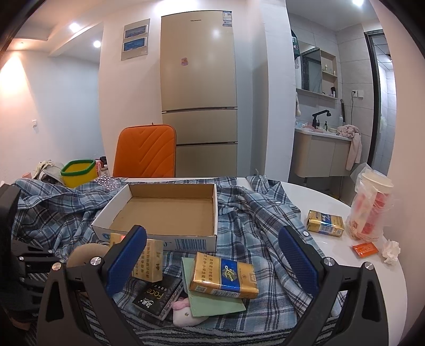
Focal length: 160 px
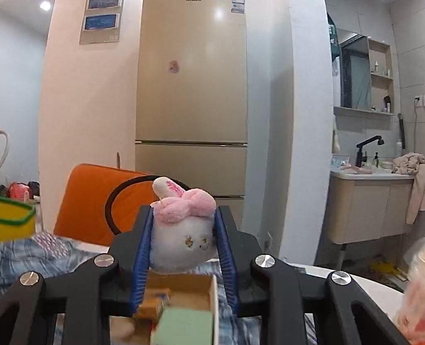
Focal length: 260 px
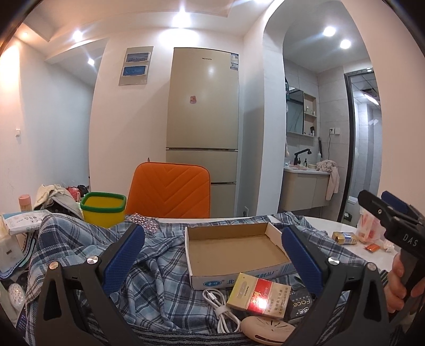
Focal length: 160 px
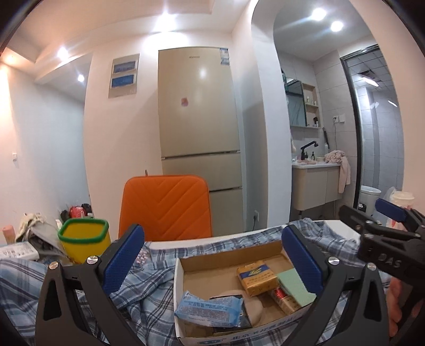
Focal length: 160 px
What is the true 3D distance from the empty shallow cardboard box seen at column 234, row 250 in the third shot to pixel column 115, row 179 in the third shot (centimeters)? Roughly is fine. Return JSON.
{"estimate_cm": 158}

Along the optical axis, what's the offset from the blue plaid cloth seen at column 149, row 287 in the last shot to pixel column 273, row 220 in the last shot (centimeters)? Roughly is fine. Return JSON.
{"estimate_cm": 108}

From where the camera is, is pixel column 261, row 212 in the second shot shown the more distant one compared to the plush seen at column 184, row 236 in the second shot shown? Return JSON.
{"estimate": true}

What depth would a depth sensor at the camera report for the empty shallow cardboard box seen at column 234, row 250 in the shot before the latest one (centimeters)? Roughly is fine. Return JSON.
{"estimate_cm": 38}

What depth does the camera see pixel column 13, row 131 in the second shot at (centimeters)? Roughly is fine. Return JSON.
{"estimate_cm": 250}

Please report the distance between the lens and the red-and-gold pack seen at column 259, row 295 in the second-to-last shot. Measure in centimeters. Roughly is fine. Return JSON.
{"estimate_cm": 19}

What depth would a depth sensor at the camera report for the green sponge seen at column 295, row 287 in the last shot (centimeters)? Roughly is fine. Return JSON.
{"estimate_cm": 19}

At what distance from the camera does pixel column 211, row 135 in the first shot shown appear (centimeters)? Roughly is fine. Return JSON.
{"estimate_cm": 111}

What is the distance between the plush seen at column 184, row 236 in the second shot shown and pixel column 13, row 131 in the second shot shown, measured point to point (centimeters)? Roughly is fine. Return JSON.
{"estimate_cm": 352}

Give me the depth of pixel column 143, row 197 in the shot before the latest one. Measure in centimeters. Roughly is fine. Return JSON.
{"estimate_cm": 64}

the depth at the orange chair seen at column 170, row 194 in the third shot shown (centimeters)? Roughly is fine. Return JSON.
{"estimate_cm": 63}

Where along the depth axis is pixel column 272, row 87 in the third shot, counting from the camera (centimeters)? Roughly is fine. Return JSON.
{"estimate_cm": 124}

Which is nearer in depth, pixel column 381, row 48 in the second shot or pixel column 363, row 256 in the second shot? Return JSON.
{"estimate": "pixel column 381, row 48 in the second shot"}

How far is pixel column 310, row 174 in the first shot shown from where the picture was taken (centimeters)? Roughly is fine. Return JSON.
{"estimate_cm": 134}

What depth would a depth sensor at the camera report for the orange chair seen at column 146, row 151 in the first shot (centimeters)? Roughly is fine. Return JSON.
{"estimate_cm": 62}

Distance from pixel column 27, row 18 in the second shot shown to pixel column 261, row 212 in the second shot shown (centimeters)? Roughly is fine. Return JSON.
{"estimate_cm": 345}

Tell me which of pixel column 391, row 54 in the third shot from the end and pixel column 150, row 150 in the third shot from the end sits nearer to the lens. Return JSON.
{"estimate": "pixel column 150, row 150 in the third shot from the end"}

